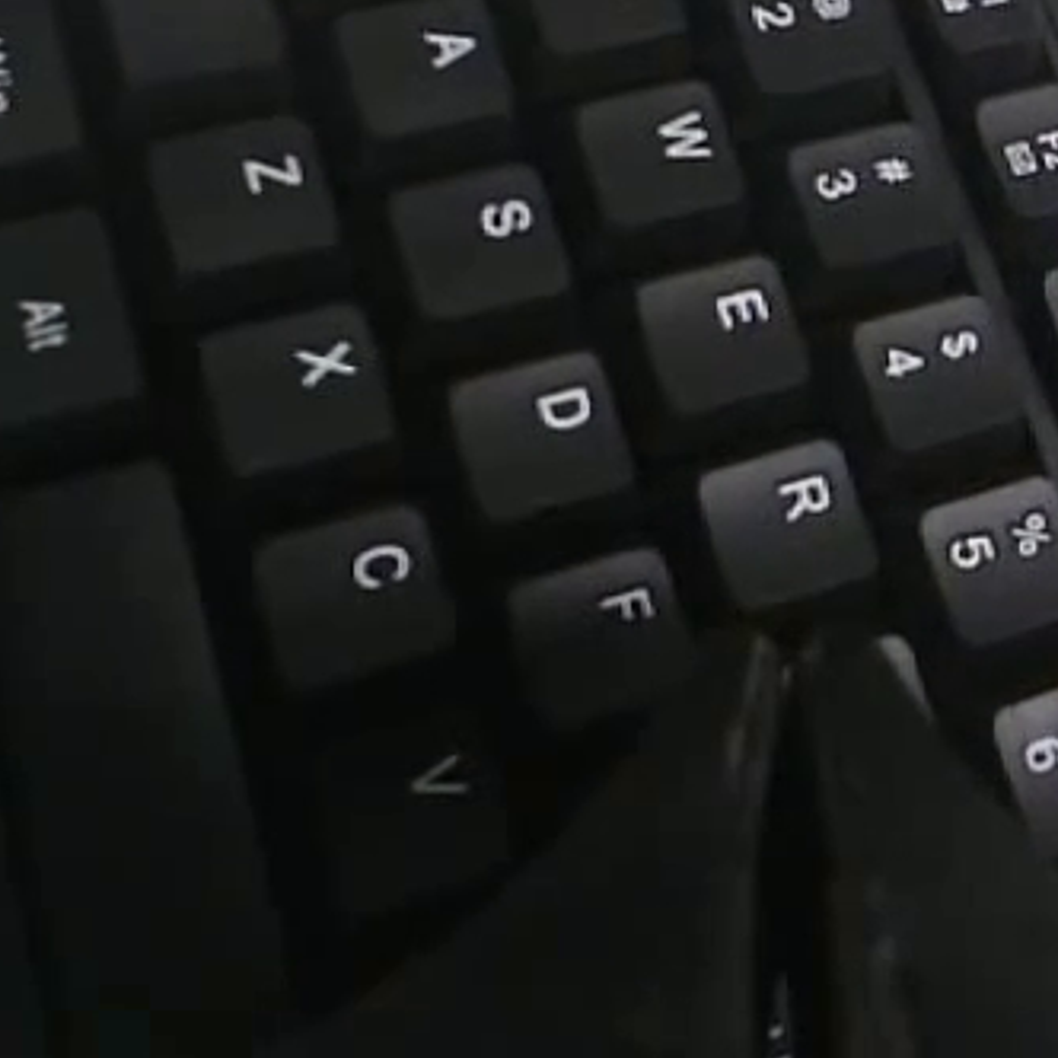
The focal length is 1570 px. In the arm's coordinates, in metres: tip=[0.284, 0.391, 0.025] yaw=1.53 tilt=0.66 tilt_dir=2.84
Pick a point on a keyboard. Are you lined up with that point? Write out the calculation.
Keyboard: pixel (431, 202)
Where the gripper would land if lowered straight down: (734, 826)
Offset right in the image ≈ -0.029 m
Offset up in the image ≈ 0.055 m
Image right, in the arm's axes = (cos(yaw), sin(yaw)) = (cos(1.53), sin(1.53)) = (0.041, 0.999)
Image up, in the arm's axes = (-sin(yaw), cos(yaw)) = (-0.999, 0.041)
Move = offset right · image right + offset up · image up = -0.029 · (0.041, 0.999) + 0.055 · (-0.999, 0.041) = (-0.056, -0.027) m
New position = tip + move = (0.284, 0.391) + (-0.056, -0.027) = (0.228, 0.364) m
Distance to move = √((-0.056)² + (-0.027)²) = 0.062 m
Lined up (within 0.02 m)? 0.062 ≥ 0.02, so no
